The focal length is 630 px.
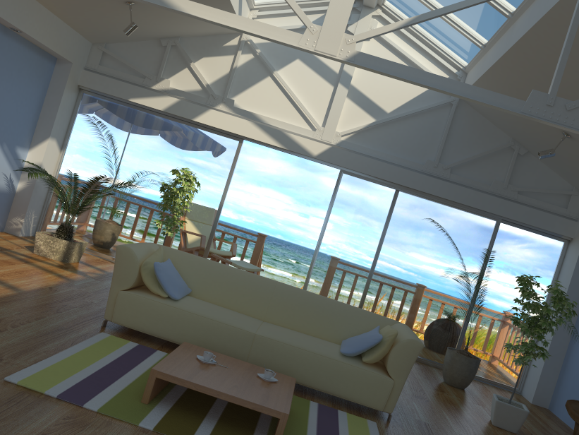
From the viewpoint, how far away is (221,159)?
25.9ft

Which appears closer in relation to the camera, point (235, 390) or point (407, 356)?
point (235, 390)

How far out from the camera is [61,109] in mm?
7675

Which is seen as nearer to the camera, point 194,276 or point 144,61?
point 194,276

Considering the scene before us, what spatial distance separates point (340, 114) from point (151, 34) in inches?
99.9

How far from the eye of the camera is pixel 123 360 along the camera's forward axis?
13.4 feet

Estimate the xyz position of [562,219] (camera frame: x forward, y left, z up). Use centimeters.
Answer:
(752, -329, -2)

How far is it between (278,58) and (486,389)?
470 centimetres

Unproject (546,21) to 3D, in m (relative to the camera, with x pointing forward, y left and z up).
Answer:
(4.74, -1.95, 1.49)

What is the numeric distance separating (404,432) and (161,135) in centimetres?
496

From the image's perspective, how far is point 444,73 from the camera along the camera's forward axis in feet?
25.3

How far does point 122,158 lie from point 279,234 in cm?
678

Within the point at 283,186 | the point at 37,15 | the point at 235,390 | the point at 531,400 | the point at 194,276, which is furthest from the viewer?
the point at 283,186

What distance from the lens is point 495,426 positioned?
218 inches

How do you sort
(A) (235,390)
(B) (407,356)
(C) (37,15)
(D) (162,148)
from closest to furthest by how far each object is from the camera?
1. (A) (235,390)
2. (B) (407,356)
3. (C) (37,15)
4. (D) (162,148)

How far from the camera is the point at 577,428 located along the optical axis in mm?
4857

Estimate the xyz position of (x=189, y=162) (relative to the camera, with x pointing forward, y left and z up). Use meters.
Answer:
(7.93, 1.27, 0.70)

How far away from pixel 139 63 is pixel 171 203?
80.0 inches

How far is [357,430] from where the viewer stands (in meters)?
4.15

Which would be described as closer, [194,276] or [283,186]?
[194,276]

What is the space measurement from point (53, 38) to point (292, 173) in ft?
26.0

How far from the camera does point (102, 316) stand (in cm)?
511

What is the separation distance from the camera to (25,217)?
25.0ft
